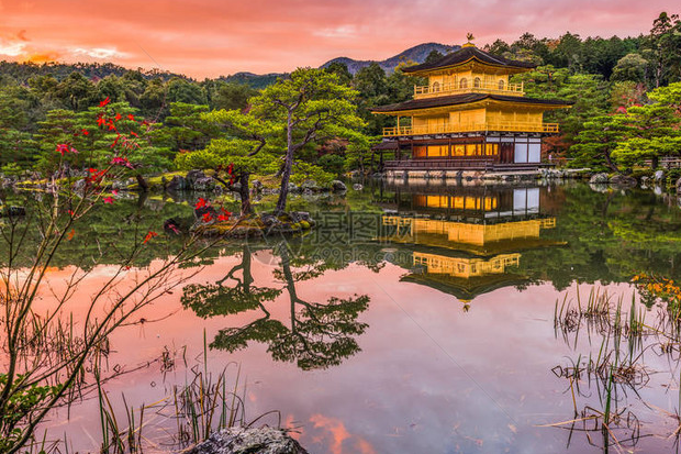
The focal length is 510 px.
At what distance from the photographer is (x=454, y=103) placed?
121 ft

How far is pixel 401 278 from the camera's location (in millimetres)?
10962

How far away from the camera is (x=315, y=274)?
1136 cm

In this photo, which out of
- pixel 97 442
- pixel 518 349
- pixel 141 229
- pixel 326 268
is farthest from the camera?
pixel 141 229

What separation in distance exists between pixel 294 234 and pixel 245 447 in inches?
509

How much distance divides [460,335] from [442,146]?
35.2m

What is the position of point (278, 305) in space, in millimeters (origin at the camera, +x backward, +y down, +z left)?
(-9130, 1416, 1129)

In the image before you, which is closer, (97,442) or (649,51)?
(97,442)

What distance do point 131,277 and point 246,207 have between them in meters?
5.85

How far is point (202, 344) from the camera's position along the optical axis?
276 inches

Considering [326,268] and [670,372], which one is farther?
[326,268]

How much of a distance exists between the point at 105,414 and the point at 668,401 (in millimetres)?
5490

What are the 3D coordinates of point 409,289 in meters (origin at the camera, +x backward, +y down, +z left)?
(-10.11, 1.25, -1.37)

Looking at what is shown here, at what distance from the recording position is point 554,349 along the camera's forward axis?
6.83 metres

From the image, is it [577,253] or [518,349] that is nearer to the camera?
[518,349]

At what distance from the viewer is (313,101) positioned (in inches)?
635

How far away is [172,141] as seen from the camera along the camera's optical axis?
3941cm

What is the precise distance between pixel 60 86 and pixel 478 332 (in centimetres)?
4835

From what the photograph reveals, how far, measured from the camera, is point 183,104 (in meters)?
33.8

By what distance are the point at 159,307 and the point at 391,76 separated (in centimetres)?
4965

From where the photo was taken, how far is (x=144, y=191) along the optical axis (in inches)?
1304

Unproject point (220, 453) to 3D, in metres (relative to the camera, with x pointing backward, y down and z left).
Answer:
(-3.64, 1.65, 0.88)

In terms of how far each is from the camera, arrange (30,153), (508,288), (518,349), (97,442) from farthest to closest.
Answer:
(30,153), (508,288), (518,349), (97,442)
